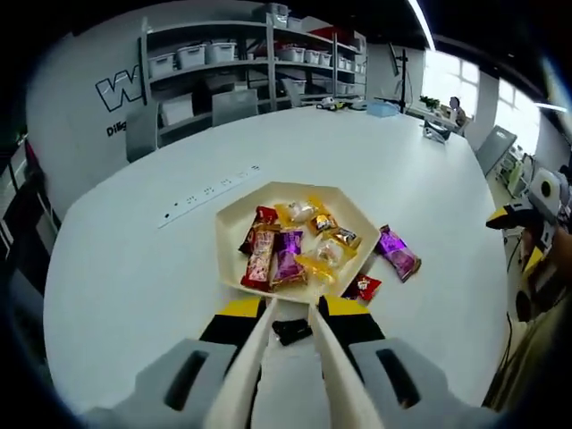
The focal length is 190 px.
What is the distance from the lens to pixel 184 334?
15.3 centimetres

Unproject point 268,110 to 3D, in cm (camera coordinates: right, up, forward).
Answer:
(-28.4, 138.6, 223.8)

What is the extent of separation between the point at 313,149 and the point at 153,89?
7.444 feet

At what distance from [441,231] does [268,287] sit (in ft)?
0.998

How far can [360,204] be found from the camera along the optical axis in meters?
0.318

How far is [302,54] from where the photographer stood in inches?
81.40

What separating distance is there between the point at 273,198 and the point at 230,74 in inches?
106.78

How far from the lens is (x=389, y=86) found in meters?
3.321

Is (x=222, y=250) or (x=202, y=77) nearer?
(x=222, y=250)

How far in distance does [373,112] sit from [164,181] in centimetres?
124.0

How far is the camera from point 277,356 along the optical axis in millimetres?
144

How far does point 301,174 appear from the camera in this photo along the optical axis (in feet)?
1.322

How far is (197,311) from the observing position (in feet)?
0.584

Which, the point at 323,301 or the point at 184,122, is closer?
the point at 323,301

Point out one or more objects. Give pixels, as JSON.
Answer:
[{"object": "white round table", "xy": [134, 286]}]

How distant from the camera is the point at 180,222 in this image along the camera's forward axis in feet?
0.969

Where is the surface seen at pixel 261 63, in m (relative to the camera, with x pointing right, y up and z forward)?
(-0.342, 1.815, 1.708)

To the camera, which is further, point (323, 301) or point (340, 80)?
point (340, 80)
